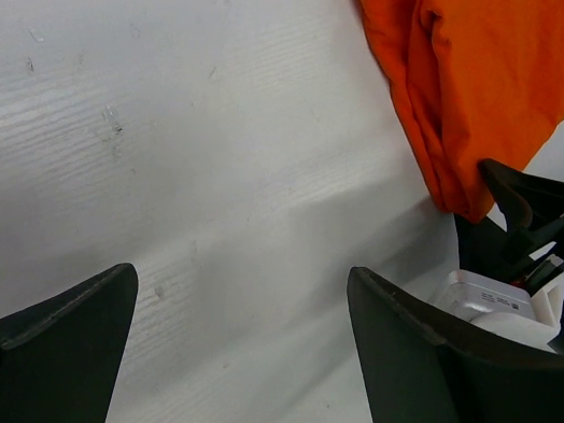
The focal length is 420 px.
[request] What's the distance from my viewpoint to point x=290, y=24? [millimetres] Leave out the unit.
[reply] 251
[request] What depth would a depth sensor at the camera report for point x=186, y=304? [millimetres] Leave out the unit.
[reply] 226
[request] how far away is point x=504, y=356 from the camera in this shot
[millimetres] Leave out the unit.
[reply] 70
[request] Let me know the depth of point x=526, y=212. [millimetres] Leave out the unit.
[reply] 272
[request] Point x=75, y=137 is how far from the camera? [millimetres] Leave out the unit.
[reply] 188
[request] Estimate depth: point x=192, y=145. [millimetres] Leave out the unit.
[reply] 221
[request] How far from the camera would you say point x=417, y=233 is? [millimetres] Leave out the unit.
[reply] 331
